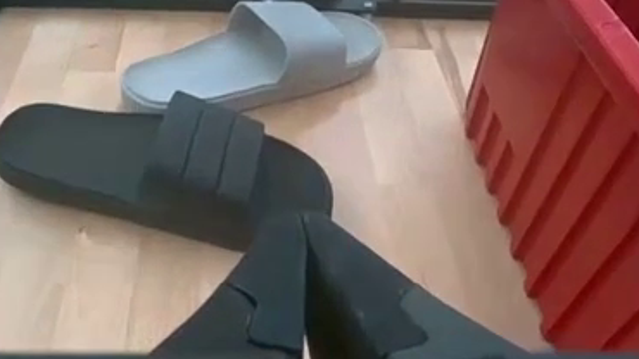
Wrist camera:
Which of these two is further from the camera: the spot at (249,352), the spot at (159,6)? the spot at (159,6)
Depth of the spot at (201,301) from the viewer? ~388 mm
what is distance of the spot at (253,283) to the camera ~73 mm
